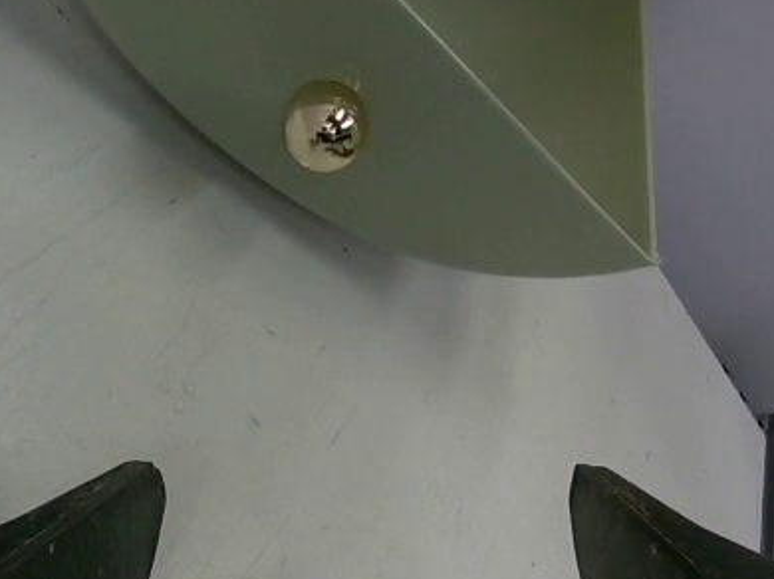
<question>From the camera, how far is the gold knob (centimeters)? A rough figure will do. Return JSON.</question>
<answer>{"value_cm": 20}</answer>
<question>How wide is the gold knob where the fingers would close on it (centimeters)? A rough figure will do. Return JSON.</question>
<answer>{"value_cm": 2}</answer>
